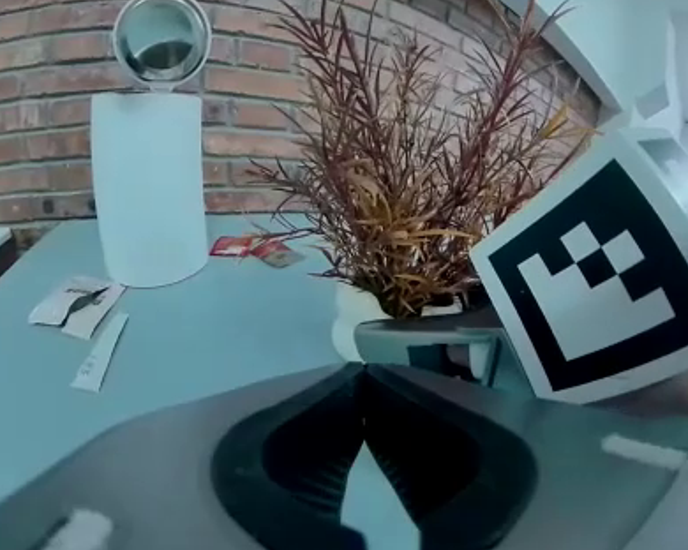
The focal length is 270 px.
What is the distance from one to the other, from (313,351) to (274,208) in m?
0.384

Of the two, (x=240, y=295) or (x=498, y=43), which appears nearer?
(x=240, y=295)

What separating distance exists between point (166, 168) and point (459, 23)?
0.748 m

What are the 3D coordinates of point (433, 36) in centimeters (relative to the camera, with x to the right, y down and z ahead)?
(21.0, -56.5, 46.3)

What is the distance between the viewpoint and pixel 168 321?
239 mm

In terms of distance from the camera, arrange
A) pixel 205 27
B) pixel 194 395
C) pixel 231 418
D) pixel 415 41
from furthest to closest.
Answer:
pixel 415 41
pixel 205 27
pixel 194 395
pixel 231 418

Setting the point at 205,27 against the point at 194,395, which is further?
the point at 205,27

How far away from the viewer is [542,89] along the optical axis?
0.664m

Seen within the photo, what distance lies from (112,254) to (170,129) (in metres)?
0.157

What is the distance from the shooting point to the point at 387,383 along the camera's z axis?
94mm

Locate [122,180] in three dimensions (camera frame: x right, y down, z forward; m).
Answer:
(-0.225, -0.088, 0.215)

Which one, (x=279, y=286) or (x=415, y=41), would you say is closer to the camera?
(x=279, y=286)

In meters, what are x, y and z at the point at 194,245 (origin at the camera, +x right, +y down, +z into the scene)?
(-0.182, -0.032, 0.301)

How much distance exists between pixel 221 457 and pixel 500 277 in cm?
9.6

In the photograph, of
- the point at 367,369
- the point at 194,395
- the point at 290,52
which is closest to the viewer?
the point at 367,369

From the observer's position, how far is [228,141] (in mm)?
436

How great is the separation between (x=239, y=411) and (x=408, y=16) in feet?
2.378

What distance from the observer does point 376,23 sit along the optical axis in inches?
16.15

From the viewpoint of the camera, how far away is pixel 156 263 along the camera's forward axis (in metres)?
0.267

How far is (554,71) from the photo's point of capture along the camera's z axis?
25.23 inches

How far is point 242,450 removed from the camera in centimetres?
5.6

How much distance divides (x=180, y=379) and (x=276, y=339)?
0.089m

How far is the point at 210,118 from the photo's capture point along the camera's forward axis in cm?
40.3
